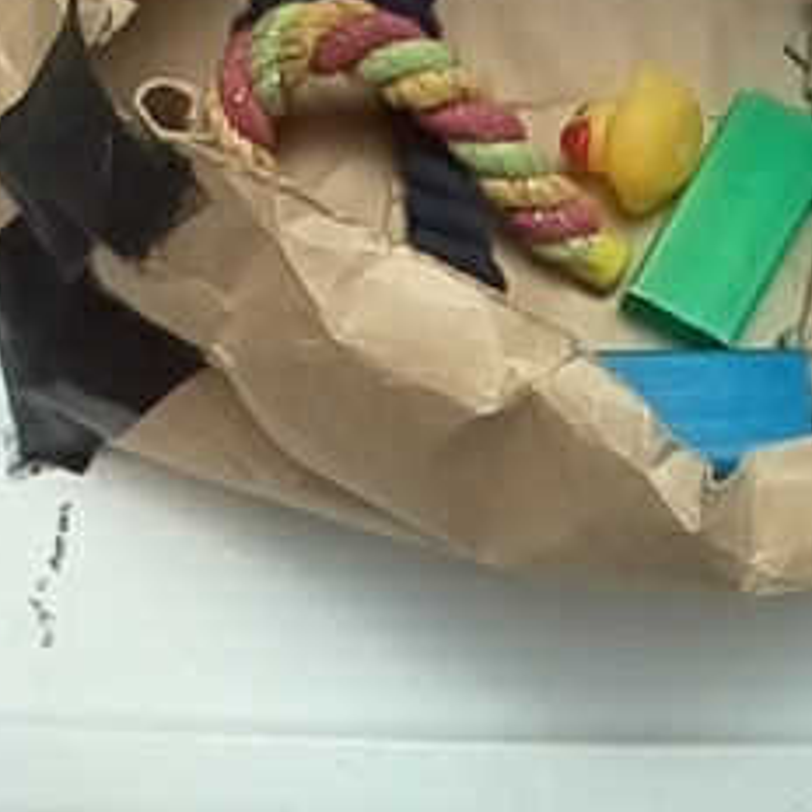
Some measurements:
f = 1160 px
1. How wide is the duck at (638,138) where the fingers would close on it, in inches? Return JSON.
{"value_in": 1.1}
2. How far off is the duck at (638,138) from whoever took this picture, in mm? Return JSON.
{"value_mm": 273}
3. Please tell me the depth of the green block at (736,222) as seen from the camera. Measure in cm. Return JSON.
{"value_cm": 27.7}
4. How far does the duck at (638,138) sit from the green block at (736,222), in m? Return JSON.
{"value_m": 0.031}
